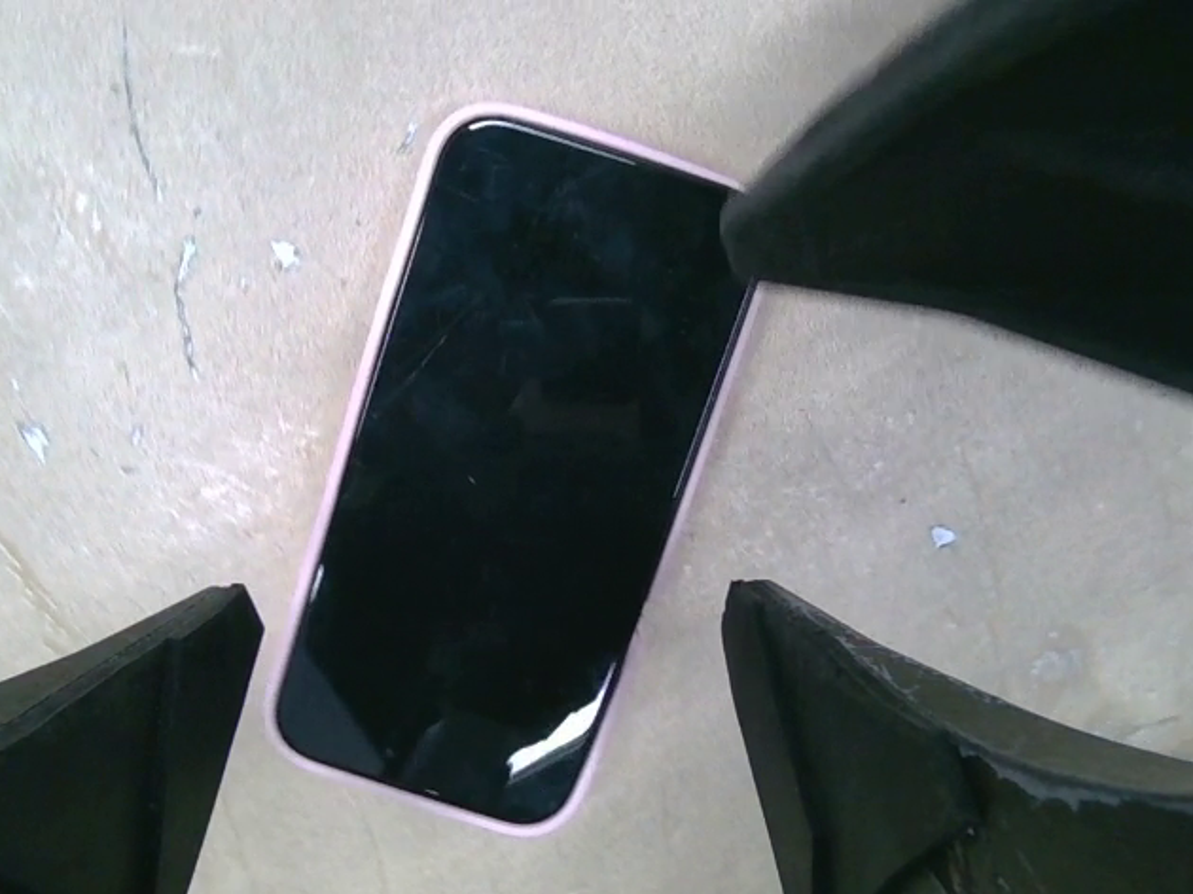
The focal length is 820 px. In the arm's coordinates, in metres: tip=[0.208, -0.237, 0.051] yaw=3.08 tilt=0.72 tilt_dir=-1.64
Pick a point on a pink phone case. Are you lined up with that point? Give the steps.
Pink phone case: pixel (480, 112)
Going straight down, the gripper lands at: (497, 563)
Error right in the image ≈ -0.004 m
Error up in the image ≈ 0.096 m
Image right, in the arm's axes = (cos(yaw), sin(yaw)) = (cos(3.08), sin(3.08)) = (-0.998, 0.062)
Image up, in the arm's axes = (-sin(yaw), cos(yaw)) = (-0.062, -0.998)
Move = error right · image right + error up · image up = -0.004 · (-0.998, 0.062) + 0.096 · (-0.062, -0.998) = (-0.002, -0.096) m
New position = tip + move = (0.208, -0.237) + (-0.002, -0.096) = (0.206, -0.333) m
Length of the move = √((-0.002)² + (-0.096)²) = 0.096 m
Lined up (within 0.02 m)? 0.096 ≥ 0.02, so no
